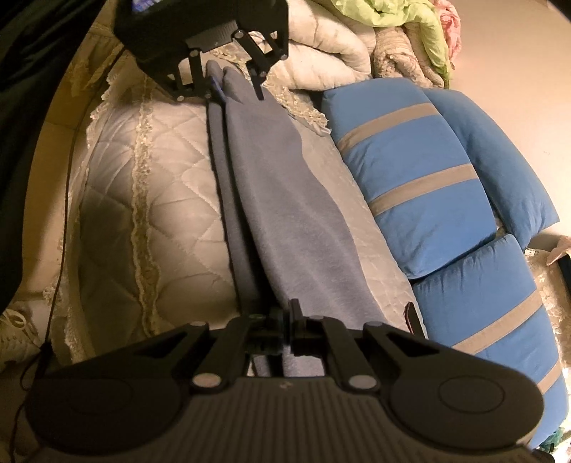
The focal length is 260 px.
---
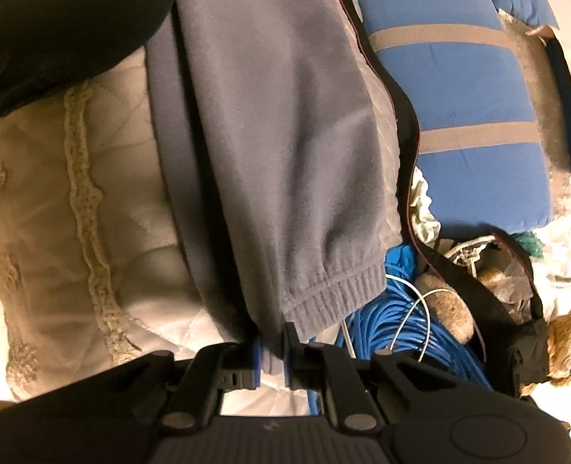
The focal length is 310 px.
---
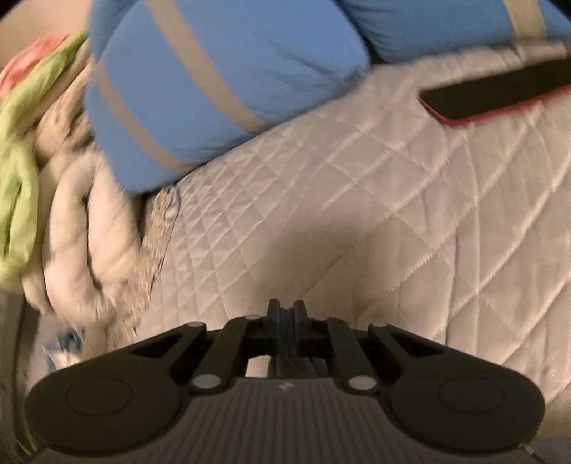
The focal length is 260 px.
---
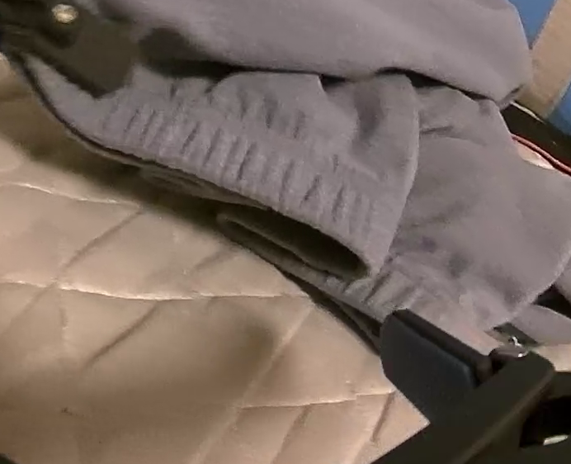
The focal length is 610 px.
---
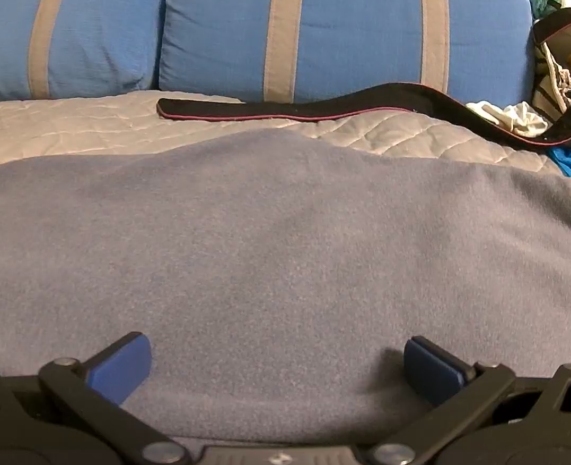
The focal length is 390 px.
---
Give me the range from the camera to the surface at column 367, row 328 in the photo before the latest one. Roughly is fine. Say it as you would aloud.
twenty-two centimetres

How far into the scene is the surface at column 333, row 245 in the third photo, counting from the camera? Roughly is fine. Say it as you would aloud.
twenty-one centimetres

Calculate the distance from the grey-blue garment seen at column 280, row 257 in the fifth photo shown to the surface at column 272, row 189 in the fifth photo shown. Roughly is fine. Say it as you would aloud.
six centimetres

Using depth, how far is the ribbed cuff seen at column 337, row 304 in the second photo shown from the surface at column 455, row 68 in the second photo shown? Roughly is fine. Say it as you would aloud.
fifty-three centimetres

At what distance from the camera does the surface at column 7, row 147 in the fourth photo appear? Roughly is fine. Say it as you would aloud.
twenty-three centimetres

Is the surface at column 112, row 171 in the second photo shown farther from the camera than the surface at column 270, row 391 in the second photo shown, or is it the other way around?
the surface at column 270, row 391 in the second photo shown

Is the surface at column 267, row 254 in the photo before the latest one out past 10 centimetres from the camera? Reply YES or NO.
YES

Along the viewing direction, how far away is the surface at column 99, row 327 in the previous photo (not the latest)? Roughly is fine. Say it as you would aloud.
nineteen centimetres

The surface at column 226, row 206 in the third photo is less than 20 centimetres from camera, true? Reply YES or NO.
NO

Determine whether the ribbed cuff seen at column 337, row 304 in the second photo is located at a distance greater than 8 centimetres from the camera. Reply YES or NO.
YES

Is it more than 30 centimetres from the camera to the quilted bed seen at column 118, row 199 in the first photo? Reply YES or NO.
NO

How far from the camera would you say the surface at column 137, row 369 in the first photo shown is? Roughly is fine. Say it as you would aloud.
six centimetres

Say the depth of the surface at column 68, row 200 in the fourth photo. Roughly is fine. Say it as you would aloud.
twenty-two centimetres

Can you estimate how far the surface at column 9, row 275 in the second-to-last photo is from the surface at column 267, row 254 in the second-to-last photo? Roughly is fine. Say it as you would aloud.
nine centimetres

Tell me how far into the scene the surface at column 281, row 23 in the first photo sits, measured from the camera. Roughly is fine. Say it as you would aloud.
fifteen centimetres

